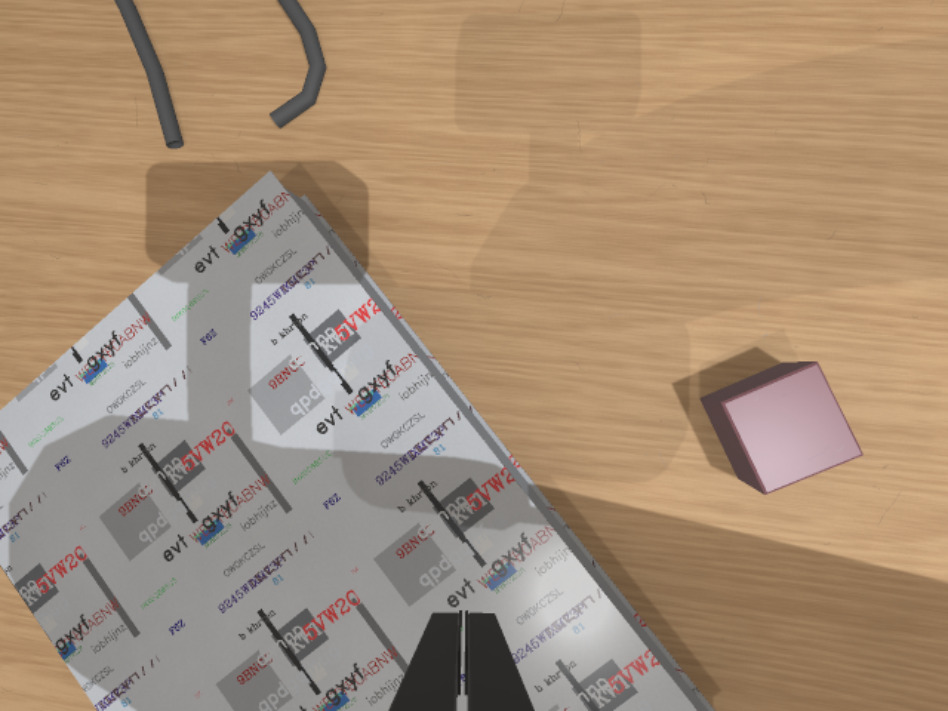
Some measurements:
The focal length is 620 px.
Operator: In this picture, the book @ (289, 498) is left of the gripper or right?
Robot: left
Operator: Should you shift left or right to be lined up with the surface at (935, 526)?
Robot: right
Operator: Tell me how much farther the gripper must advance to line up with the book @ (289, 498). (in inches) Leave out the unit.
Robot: 2.2
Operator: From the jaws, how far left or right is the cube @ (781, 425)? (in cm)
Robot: right 8.8
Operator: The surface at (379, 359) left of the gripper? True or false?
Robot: True.
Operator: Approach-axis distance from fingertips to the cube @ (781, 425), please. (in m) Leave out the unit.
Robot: 0.038
